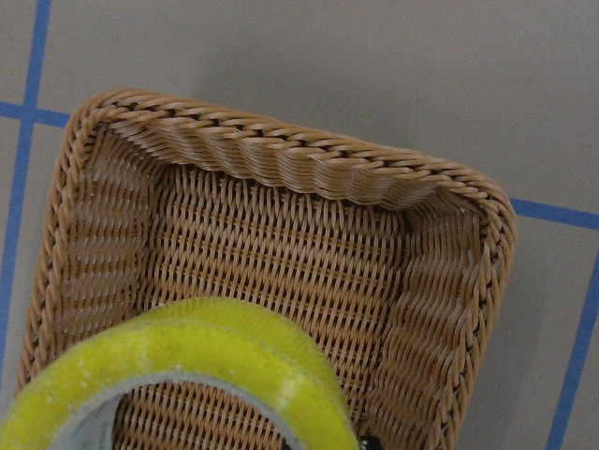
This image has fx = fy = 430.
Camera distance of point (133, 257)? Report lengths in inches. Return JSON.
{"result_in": 11.2}
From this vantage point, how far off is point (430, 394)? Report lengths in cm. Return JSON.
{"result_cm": 23.9}
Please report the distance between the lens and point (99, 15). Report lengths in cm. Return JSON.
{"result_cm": 29.0}
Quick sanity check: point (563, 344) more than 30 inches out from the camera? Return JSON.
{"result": false}
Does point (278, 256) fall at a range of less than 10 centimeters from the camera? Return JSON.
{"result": false}
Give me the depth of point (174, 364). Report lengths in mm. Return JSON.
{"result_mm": 120}
